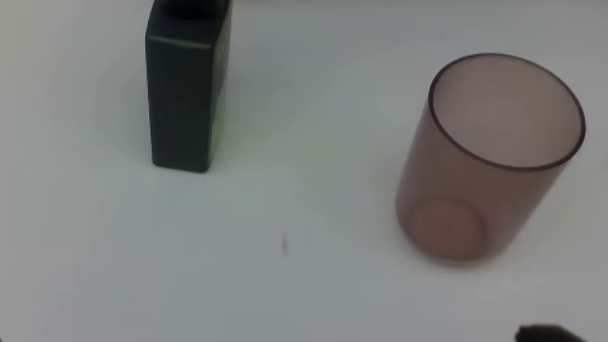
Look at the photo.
- Which way would a fan aimed from the bottle at [188, 26] at the mauve cup push the air, left or right as seen by the camera?
- right
- An arrow drawn on the photo from the bottle at [188, 26] to the mauve cup points which way horizontally, left or right?
- right
- If y coordinates were measured upward from the bottom edge of the photo, which of the mauve cup or the bottle at [188, 26] would have the larger y?
- the bottle
